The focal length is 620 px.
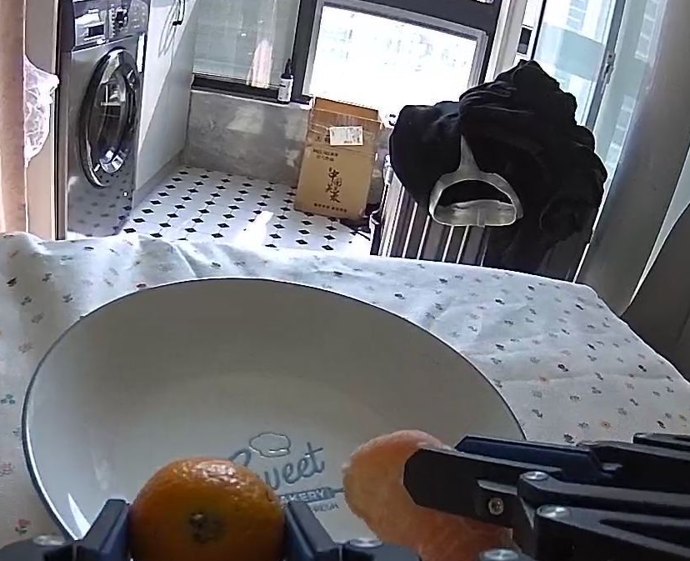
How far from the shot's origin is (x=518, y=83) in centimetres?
120.8

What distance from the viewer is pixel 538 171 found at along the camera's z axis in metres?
1.139

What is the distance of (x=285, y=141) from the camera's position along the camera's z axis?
9.051 feet

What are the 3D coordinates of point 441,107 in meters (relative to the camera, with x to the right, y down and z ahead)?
(0.217, -0.374, 1.298)

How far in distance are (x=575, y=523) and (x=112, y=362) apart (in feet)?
0.669

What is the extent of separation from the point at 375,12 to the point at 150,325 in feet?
8.574

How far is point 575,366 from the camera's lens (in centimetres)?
40.8

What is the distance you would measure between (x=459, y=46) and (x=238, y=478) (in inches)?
110.87

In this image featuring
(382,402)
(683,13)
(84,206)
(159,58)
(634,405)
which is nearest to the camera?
(382,402)

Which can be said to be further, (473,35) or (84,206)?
(473,35)

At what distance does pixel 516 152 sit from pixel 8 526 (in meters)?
1.115

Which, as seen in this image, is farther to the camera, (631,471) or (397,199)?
(397,199)

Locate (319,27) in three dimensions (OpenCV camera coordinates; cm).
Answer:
(-6.9, -113.5, 263.1)

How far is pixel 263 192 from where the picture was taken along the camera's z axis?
2.665 metres

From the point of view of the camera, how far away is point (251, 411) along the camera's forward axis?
0.918ft

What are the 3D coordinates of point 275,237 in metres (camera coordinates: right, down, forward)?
(-0.253, -0.160, 2.277)

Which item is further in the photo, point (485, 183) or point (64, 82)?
point (64, 82)

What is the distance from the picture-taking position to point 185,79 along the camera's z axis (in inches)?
98.99

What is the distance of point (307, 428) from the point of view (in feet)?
0.922

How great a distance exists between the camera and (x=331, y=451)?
272mm

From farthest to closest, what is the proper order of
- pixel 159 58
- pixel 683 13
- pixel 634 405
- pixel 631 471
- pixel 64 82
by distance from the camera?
pixel 159 58, pixel 64 82, pixel 683 13, pixel 634 405, pixel 631 471

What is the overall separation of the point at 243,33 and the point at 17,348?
8.642 ft

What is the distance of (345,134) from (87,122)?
1.113 meters
